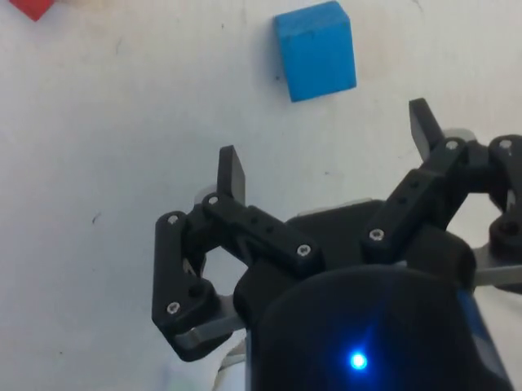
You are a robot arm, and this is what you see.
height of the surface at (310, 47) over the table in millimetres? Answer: roughly 51 mm
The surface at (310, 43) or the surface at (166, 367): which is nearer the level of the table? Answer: the surface at (166, 367)
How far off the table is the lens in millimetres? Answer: roughly 386 mm
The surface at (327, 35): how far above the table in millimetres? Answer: roughly 51 mm
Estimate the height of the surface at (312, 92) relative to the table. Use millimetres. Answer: roughly 50 mm
